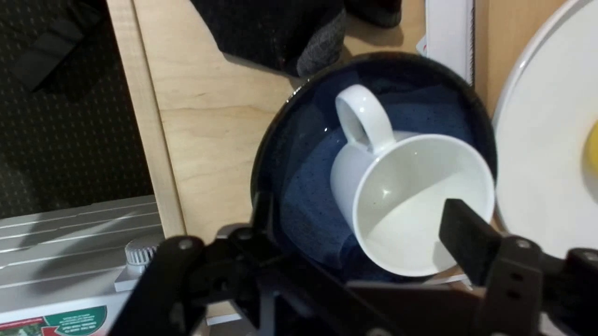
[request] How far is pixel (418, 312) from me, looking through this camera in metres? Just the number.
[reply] 0.086
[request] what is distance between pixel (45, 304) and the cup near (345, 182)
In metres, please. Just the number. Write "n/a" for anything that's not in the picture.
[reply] 0.421
